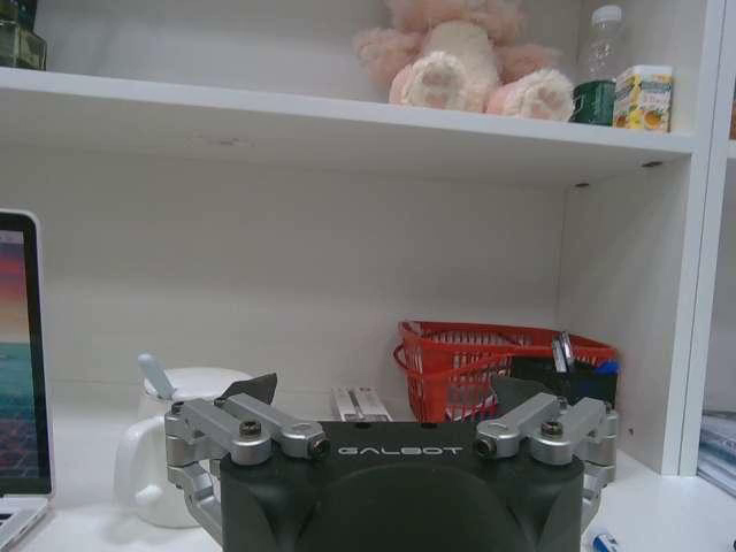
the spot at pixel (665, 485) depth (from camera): 43.6 cm
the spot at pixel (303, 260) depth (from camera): 65.4 cm
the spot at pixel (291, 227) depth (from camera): 65.1 cm
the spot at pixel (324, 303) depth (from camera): 66.0 cm
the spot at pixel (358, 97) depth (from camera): 65.0 cm
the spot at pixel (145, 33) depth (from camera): 62.5 cm
